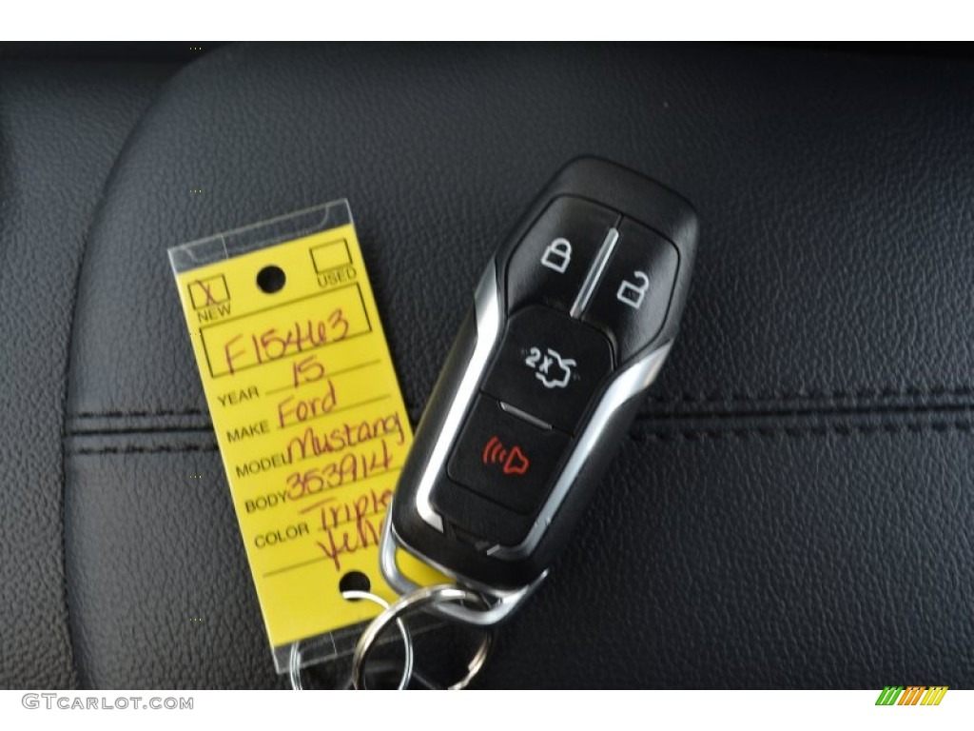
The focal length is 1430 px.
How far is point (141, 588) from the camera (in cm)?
26.3
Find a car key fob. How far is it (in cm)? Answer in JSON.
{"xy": [544, 374], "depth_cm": 24.5}
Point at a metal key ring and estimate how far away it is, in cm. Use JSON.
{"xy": [411, 608], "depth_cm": 24.8}
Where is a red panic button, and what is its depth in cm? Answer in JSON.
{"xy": [506, 457], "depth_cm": 24.3}
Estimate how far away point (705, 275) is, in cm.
27.5
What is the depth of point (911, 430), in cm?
26.7
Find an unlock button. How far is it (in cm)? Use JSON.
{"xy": [634, 288], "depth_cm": 24.8}
